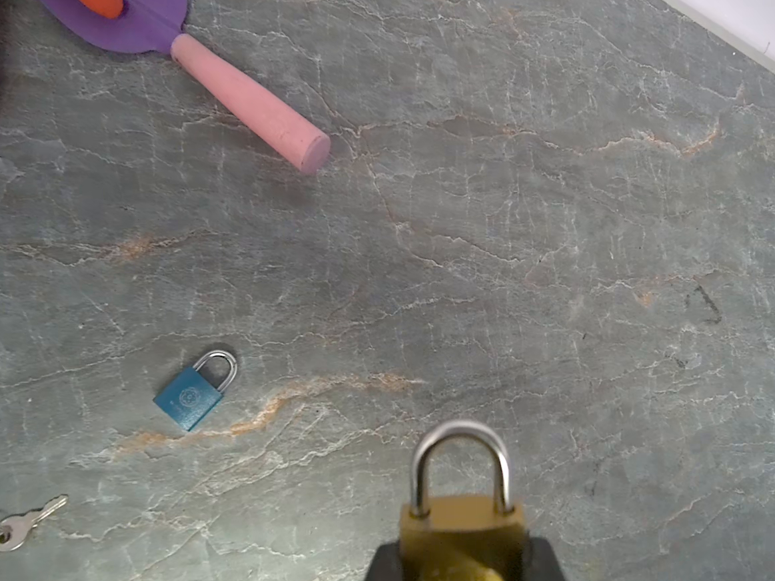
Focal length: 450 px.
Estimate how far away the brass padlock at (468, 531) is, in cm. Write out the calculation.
True span ≈ 2.4 cm
Edge pixels: (400, 531), (525, 531)
Span in the image = 525 - 400 = 125 px
Distance from the camera = focal length * true span / span in the image = 450 * 2.4 / 125 = 8.6 cm
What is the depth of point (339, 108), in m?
0.31
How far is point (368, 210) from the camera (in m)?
0.31
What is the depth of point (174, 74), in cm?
27.3
